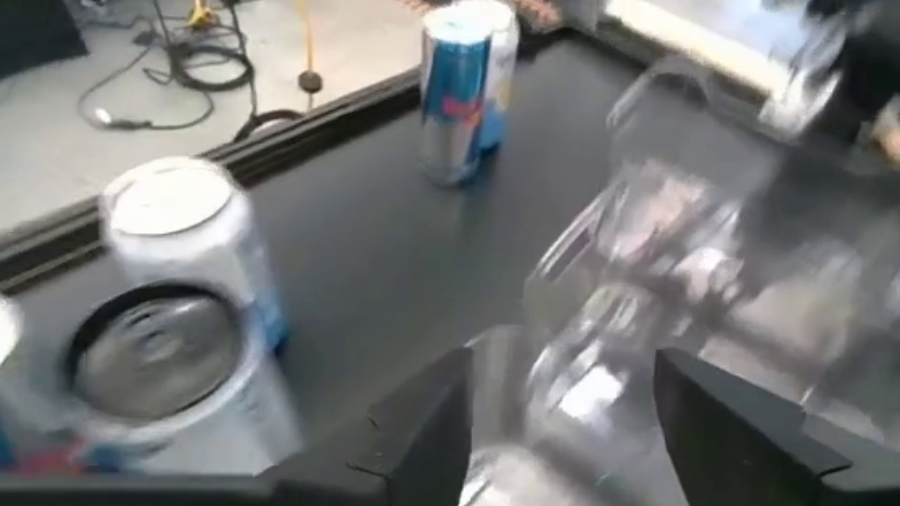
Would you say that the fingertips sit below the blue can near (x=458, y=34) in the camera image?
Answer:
Yes.
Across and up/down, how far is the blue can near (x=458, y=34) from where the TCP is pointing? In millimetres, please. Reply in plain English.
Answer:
Needs 53 millimeters to the left and 97 millimeters up to point at the blue can near (x=458, y=34).
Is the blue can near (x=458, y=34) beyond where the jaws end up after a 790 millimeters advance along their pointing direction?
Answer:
No
